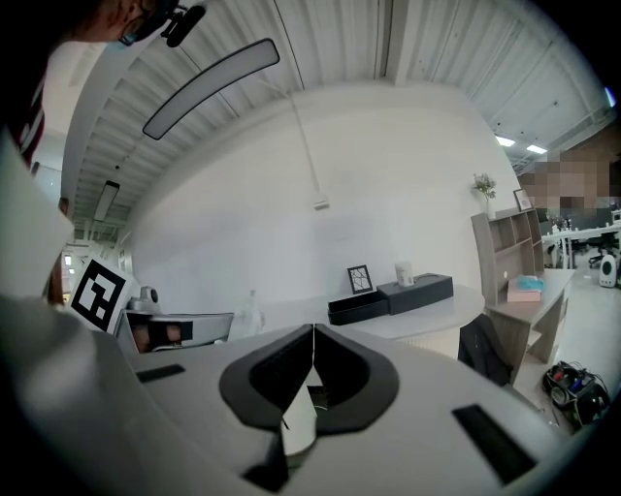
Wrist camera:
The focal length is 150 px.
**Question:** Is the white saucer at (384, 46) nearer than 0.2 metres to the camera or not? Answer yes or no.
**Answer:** not in frame

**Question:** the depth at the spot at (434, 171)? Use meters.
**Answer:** 0.757 metres

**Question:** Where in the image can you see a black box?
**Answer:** (358, 308)

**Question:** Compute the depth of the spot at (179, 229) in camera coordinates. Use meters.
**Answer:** 1.141 metres

